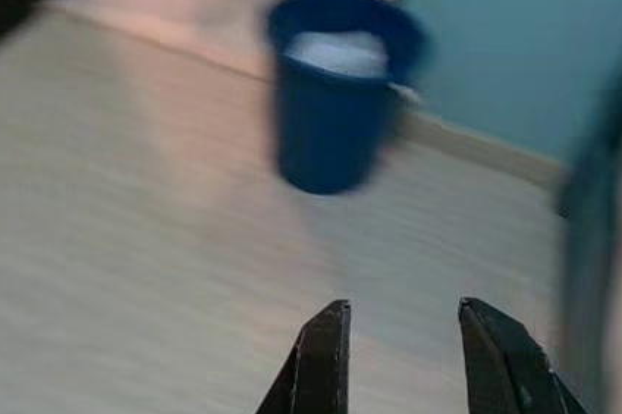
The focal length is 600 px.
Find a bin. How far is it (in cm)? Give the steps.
Pixel: (338, 106)
Endpoints: (272, 91), (411, 91)
Size in pixels = 411 - 272 = 139 px
Physical size ~ 23.2 cm
Distance = focal length * physical size / size in pixels = 600 * 23.2 / 139 = 100.1 cm
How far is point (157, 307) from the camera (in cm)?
91.7
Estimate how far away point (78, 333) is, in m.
0.874
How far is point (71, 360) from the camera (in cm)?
85.1
